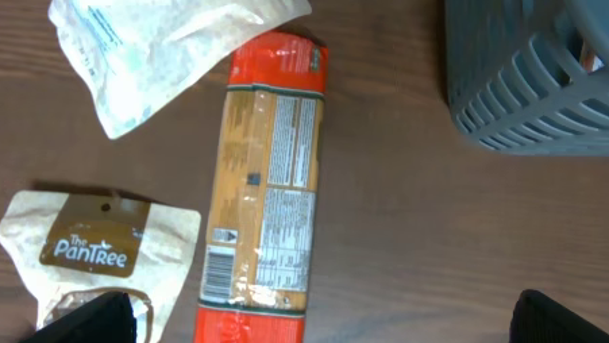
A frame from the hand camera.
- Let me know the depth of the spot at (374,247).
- About 380 mm from the camera.
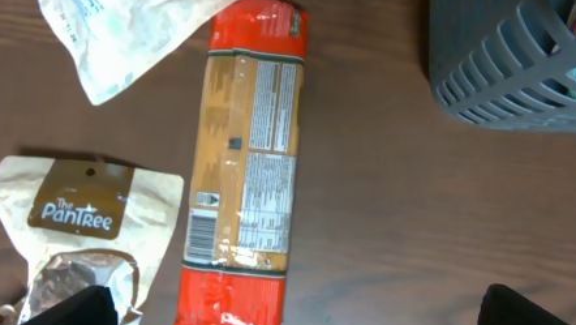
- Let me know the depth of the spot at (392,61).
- About 386 mm from the camera.
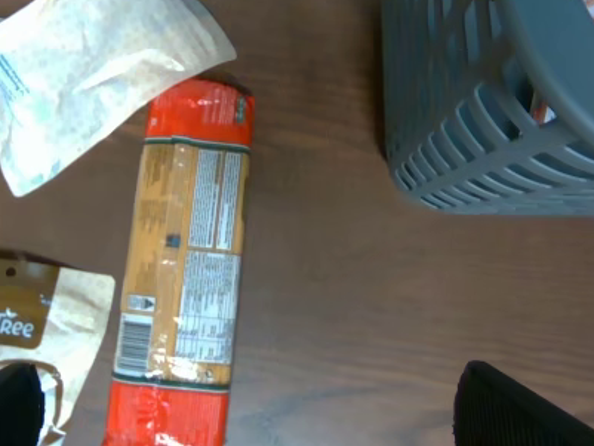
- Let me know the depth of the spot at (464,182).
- About 267 mm from the camera.
